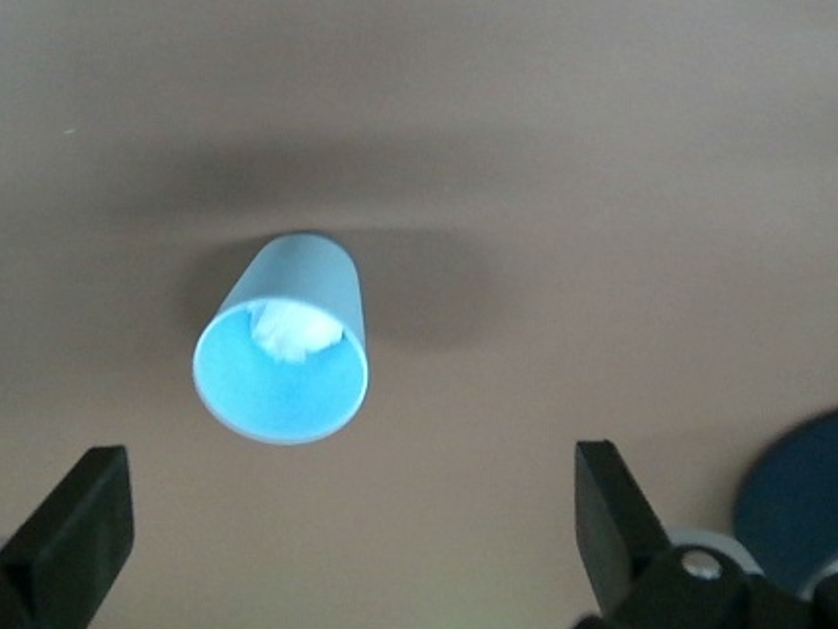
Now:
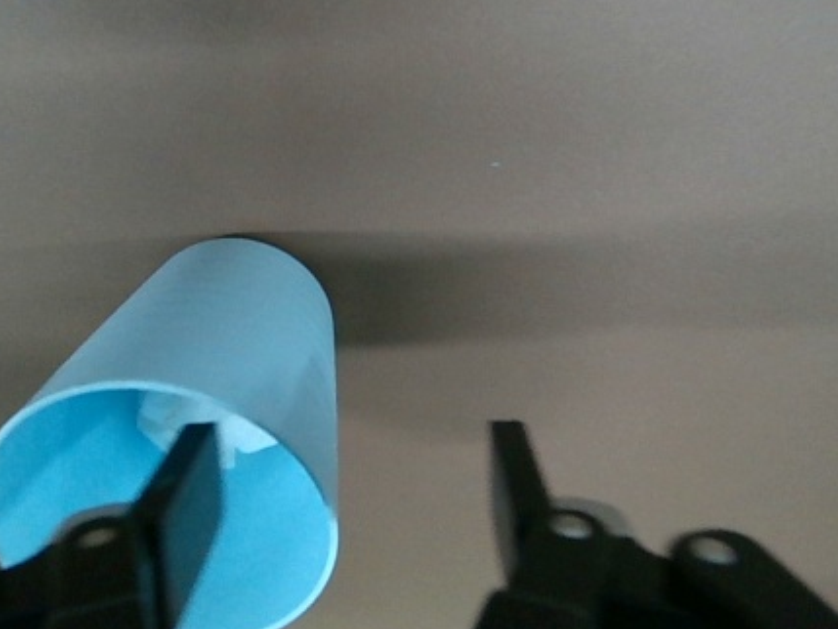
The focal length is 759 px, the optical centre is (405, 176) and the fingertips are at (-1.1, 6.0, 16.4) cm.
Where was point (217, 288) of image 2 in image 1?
[298, 259]
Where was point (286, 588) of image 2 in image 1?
[341, 404]
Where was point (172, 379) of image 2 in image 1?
[295, 296]
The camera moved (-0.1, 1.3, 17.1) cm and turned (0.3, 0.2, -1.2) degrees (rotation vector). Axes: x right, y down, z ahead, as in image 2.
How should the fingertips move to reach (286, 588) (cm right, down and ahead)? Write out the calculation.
In image 1: (341, 404)
Lens distortion: small
With the camera's turn undone = (341, 404) rotated by (-0.3, -0.2, 1.2) degrees = (333, 407)
Parallax in y = 407 - 588 = -181 px
Pixels from centre = 407 - 176 = 231 px
Depth = (focal length × move down - pixels from centre × move ahead) / parallax = (759 × 1.3 - 231 × 17.1) / (-181) = (986.7 - 3950.1) / (-181) = -2963.4 / (-181) = 16.4 cm
Right of the camera = (x - centre x) × depth / focal length = (286 - 405) × 16.4 / 759 = -2.6 cm
Down from the camera = (y - centre y) × depth / focal length = (588 - 176) × 16.4 / 759 = 8.9 cm
Offset = (right, down, depth) - fingertips = (-2.6, 8.9, 16.4) - (-1.1, 6.0, 16.4) = (-1.5, 2.9, 0.0) cm
Between the fingers? no
